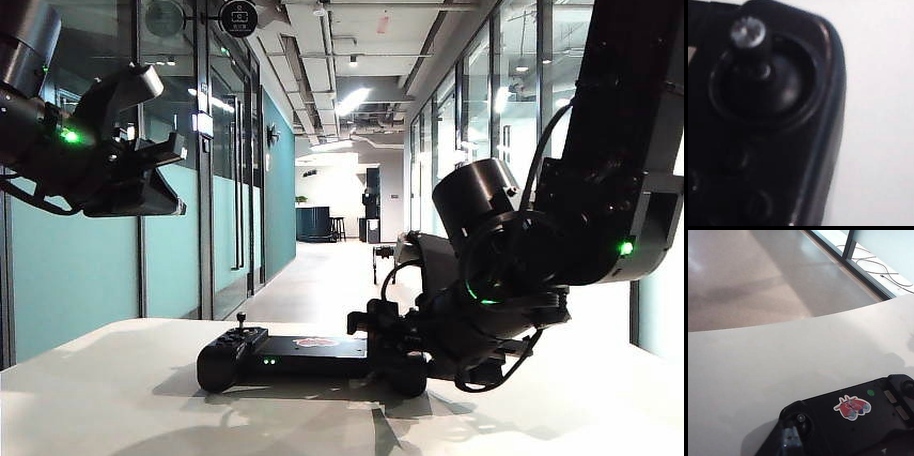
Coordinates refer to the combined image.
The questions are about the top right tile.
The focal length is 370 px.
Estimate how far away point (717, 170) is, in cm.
8.6
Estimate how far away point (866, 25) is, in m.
0.144
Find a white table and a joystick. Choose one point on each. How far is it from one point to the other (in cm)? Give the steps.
White table: pixel (907, 16), depth: about 14.1 cm
Joystick: pixel (748, 34), depth: about 8.2 cm
Difference in the image plane: about 6.2 cm
Depth difference = 14.1 - 8.2 = 5.9 cm
Distance = sqrt(difference in the image plane^2 + depth difference^2) = sqrt(6.2^2 + 5.9^2) = 8.6 cm
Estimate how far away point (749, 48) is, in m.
0.082
